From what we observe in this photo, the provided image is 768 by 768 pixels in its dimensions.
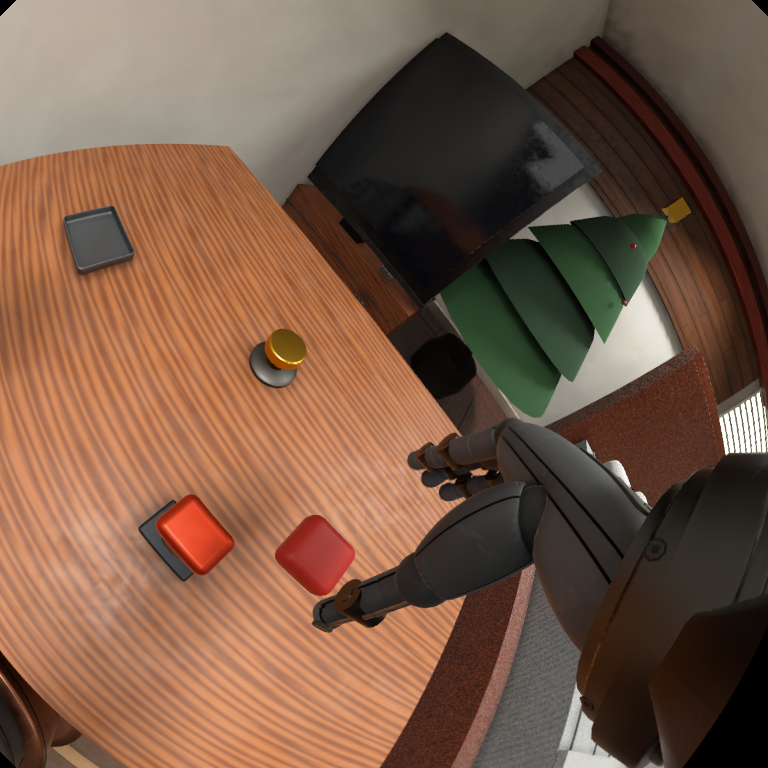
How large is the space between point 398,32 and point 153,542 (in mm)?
1714

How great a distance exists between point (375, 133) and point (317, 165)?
37.1 cm

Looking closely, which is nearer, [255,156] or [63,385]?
[63,385]

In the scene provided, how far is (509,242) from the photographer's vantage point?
1.593 meters

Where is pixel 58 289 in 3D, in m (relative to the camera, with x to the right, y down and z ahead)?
(-0.488, -0.142, 0.287)

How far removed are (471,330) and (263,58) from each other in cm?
146.1

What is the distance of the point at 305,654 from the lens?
0.317m

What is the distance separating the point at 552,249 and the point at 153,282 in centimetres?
161.8

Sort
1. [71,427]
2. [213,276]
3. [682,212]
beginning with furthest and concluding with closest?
[682,212]
[213,276]
[71,427]

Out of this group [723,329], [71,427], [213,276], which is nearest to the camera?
[71,427]

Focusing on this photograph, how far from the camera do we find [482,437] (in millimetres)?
124

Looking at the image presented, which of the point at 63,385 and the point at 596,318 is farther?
the point at 596,318

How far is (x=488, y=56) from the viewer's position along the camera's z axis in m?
1.085

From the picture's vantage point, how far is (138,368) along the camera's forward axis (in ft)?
1.163

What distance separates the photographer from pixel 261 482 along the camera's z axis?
415 millimetres

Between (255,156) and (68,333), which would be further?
(255,156)

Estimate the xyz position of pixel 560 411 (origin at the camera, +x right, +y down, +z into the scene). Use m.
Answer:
(1.709, 0.266, 2.775)

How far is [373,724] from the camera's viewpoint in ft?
0.964

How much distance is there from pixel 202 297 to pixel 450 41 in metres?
1.582

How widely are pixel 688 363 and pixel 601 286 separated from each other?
0.955m

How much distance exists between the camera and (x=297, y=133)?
1095 millimetres

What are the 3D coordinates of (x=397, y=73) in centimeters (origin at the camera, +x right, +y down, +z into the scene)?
(6.4, -146.3, 100.4)

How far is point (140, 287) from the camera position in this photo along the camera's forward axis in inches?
15.66
